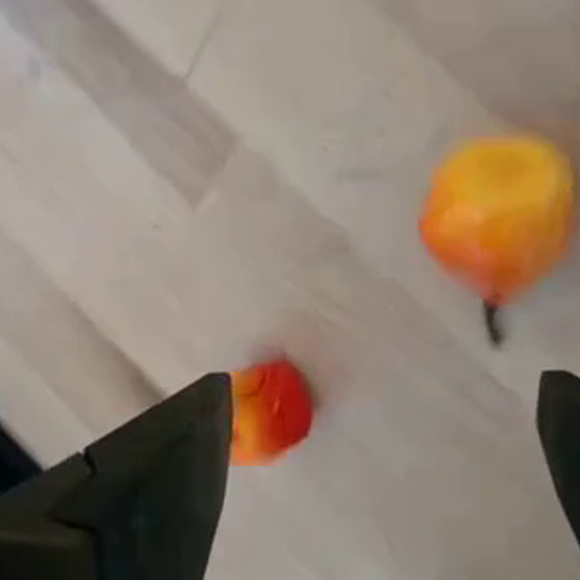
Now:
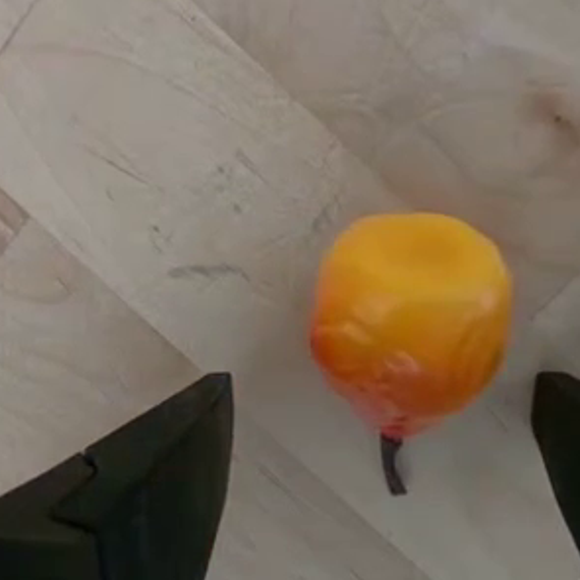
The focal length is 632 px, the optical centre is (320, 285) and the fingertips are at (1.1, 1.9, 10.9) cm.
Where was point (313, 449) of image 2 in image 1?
[436, 304]
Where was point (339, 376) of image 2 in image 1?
[442, 261]
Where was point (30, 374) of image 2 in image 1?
[245, 247]
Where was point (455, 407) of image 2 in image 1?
[539, 279]
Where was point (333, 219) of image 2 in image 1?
[449, 135]
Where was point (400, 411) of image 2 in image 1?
[491, 287]
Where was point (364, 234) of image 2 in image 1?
[461, 156]
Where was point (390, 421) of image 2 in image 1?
[488, 292]
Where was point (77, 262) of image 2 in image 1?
[271, 169]
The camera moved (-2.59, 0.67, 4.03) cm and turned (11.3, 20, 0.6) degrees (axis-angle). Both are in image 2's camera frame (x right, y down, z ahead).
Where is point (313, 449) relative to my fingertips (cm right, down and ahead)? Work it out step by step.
Same point in image 1: (436, 304)
Lens distortion: small
With the camera's turn undone = (436, 304) rotated by (-11.3, -20, -0.6) degrees = (213, 432)
Parallax in x = 213 - 313 = -100 px
Pixels from centre = 213 - 320 = -107 px
Depth = (focal length * move right - pixels from centre * move ahead) / parallax = (632 * (-2.59) - (-107) * 4.03) / (-100) = (-1636.88 - (-431.21)) / (-100) = -1205.67 / (-100) = 12.1 cm
Right of the camera = (x - centre x) * depth / focal length = (313 - 320) * 12.1 / 632 = -0.1 cm
Down from the camera = (y - centre y) * depth / focal length = (449 - 285) * 12.1 / 632 = 3.1 cm
Offset = (right, down, depth) - fingertips = (-0.1, 3.1, 12.1) - (1.1, 1.9, 10.9) = (-1.2, 1.2, 1.2) cm
Between the fingers? maybe
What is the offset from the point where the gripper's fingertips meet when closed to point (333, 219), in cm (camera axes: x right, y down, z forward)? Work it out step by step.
Same point in image 1: (449, 135)
Lens distortion: small
With the camera's turn undone = (449, 135) rotated by (-11.3, -20, -0.6) degrees = (224, 264)
Parallax in x = 224 - 333 = -109 px
Pixels from centre = 224 - 320 = -96 px
Depth = (focal length * move right - pixels from centre * move ahead) / parallax = (632 * (-2.59) - (-96) * 4.03) / (-109) = (-1636.88 - (-386.88)) / (-109) = -1250 / (-109) = 11.5 cm
Right of the camera = (x - centre x) * depth / focal length = (333 - 320) * 11.5 / 632 = 0.2 cm
Down from the camera = (y - centre y) * depth / focal length = (219 - 285) * 11.5 / 632 = -1.2 cm
Offset = (right, down, depth) - fingertips = (0.2, -1.2, 11.5) - (1.1, 1.9, 10.9) = (-0.9, -3.1, 0.6) cm
Between the fingers? no
